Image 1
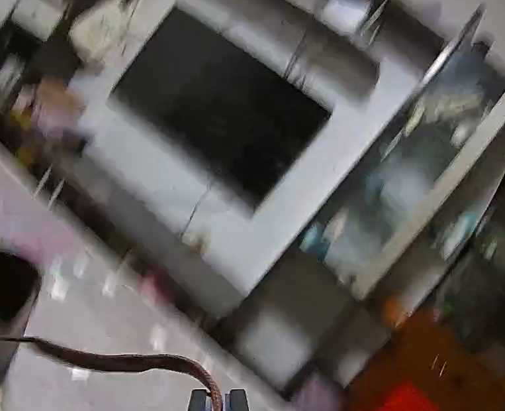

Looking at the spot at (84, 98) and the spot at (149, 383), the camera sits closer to the spot at (149, 383).
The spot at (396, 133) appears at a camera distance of 2.0 metres.
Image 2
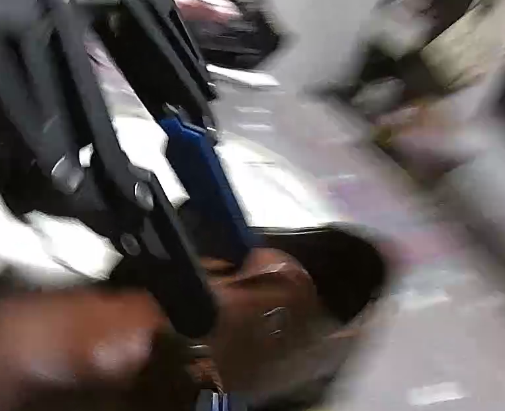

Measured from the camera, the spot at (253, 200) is 0.4 metres away.
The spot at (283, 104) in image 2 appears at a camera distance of 0.7 metres.
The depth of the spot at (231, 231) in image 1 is 2.5 metres.
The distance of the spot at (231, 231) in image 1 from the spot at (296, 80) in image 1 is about 0.8 metres.
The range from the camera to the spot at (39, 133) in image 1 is 2.2 metres.
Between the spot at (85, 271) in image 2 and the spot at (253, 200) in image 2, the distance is 0.2 metres.
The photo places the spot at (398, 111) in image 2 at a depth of 2.5 metres.
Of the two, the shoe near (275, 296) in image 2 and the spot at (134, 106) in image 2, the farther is the spot at (134, 106) in image 2.
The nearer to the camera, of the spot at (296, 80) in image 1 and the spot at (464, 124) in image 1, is the spot at (464, 124) in image 1.
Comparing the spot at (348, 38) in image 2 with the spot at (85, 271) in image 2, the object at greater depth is the spot at (348, 38) in image 2.
